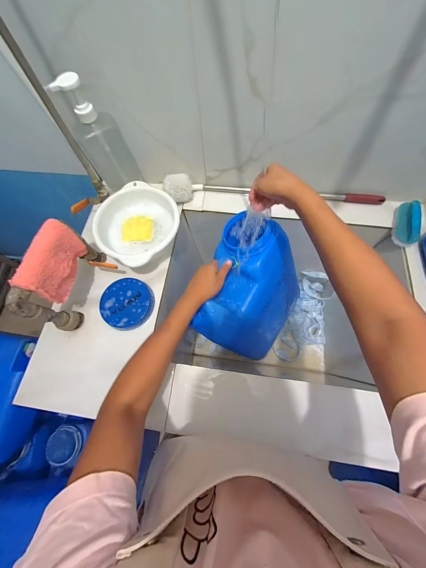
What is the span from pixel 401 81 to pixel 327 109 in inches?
4.19

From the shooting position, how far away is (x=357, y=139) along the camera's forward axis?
1.411 feet

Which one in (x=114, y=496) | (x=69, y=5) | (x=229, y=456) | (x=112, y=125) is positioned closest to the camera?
(x=114, y=496)

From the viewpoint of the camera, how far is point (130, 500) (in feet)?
0.65

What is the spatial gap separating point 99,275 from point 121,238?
0.362 ft

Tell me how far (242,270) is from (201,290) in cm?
12.3

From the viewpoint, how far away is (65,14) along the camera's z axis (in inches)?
13.26

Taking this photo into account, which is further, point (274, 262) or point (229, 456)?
point (274, 262)

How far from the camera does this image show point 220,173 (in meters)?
0.56

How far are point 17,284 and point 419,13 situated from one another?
70.6 cm

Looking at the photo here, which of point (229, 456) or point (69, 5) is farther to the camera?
point (69, 5)

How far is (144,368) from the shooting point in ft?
1.06

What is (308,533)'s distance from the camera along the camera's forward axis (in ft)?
0.60

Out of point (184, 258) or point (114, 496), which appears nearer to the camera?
point (114, 496)

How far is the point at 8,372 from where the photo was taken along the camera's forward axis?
0.72 metres

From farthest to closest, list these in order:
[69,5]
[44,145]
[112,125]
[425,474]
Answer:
[44,145] → [112,125] → [69,5] → [425,474]

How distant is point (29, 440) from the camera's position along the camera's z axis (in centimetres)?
78.0

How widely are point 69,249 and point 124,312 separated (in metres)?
0.17

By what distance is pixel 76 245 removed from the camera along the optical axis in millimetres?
439

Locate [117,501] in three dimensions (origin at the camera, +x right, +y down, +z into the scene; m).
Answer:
(-0.085, 0.195, 0.187)

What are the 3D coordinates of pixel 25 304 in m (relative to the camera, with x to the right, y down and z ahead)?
(-0.323, 0.035, 0.360)

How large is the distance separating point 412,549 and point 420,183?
0.67 metres

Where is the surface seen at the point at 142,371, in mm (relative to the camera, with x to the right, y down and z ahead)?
(-108, 134, 321)
